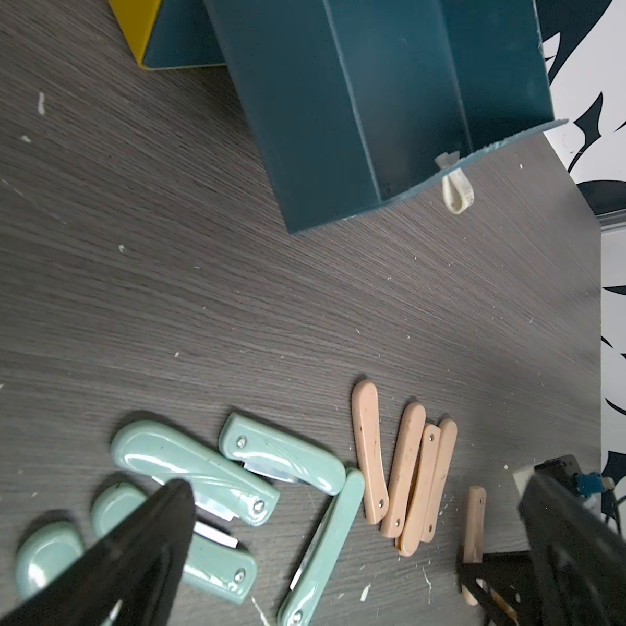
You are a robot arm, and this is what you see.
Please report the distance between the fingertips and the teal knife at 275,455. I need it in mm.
approximately 137 millimetres
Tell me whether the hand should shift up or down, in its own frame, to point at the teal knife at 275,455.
down
